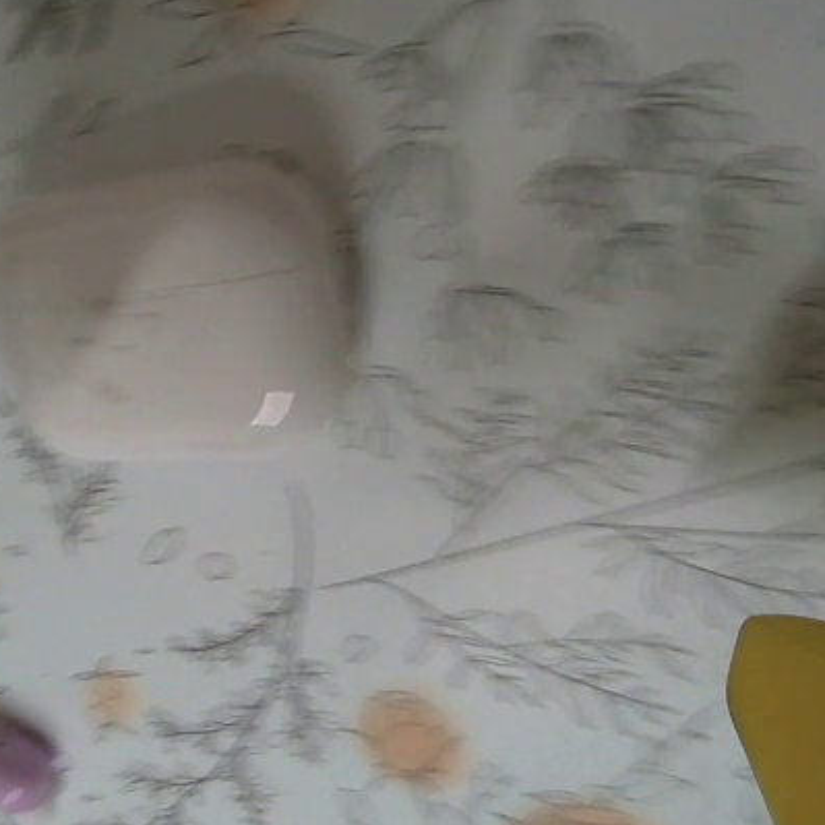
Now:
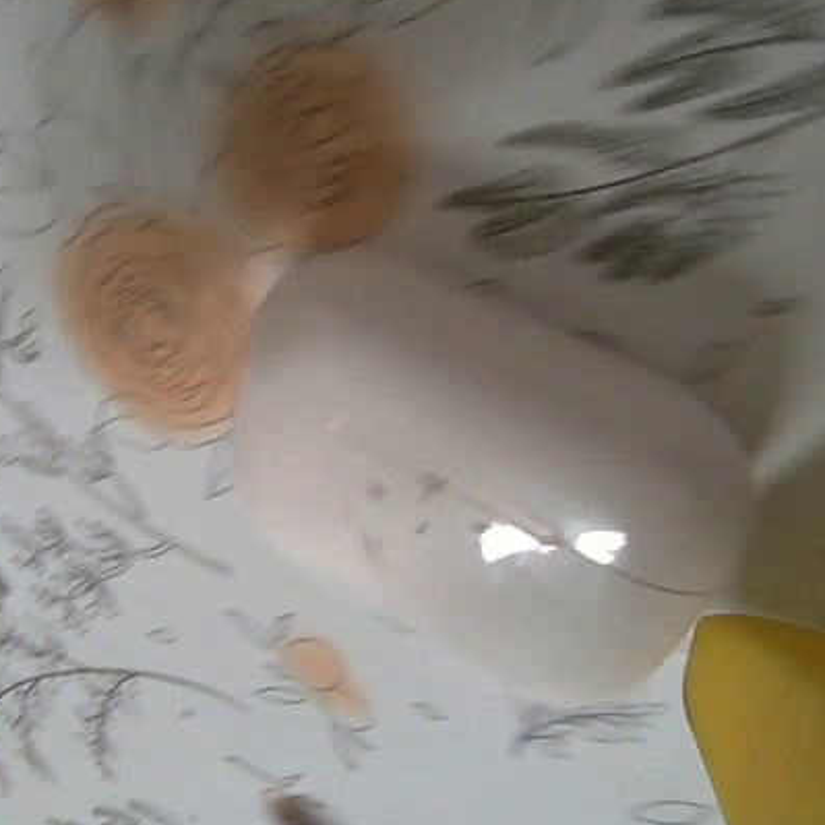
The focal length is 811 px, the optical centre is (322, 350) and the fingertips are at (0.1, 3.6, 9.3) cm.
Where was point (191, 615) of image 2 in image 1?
out of view
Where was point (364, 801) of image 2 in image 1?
[23, 665]
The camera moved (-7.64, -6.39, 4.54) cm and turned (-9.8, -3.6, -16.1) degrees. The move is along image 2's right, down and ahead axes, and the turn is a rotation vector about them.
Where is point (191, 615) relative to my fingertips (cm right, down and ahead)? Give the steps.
Same point in image 1: out of view, so can't triangulate
Estimated depth ≈ 15.2 cm
Right of the camera = (x - centre x) × depth / focal length = (191 - 322) × 15.2 / 811 = -2.5 cm
Down from the camera = (y - centre y) × depth / focal length = (615 - 350) × 15.2 / 811 = 5.0 cm
Offset = (right, down, depth) - fingertips = (-2.5, 5.0, 15.2) - (0.1, 3.6, 9.3) = (-2.6, 1.4, 5.9) cm
If I closed now, would that point be between the fingertips? no
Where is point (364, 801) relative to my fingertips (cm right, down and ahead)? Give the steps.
Same point in image 1: (23, 665)
Lens distortion: small
With the camera's turn undone = (23, 665) rotated by (9.8, 3.6, 16.1) degrees = (38, 430)
Parallax in y = 430 - 801 = -371 px
Pixels from centre = 430 - 350 = 80 px
Depth = (focal length × move down - pixels from centre × move ahead) / parallax = (811 × (-6.39) - 80 × 4.54) / (-371) = (-5182.29 - 363.2) / (-371) = -5545.49 / (-371) = 14.9 cm
Right of the camera = (x - centre x) × depth / focal length = (364 - 322) × 14.9 / 811 = 0.8 cm
Down from the camera = (y - centre y) × depth / focal length = (801 - 350) × 14.9 / 811 = 8.3 cm
Offset = (right, down, depth) - fingertips = (0.8, 8.3, 14.9) - (0.1, 3.6, 9.3) = (0.7, 4.7, 5.6) cm
If I closed now, would that point be between the fingertips? no
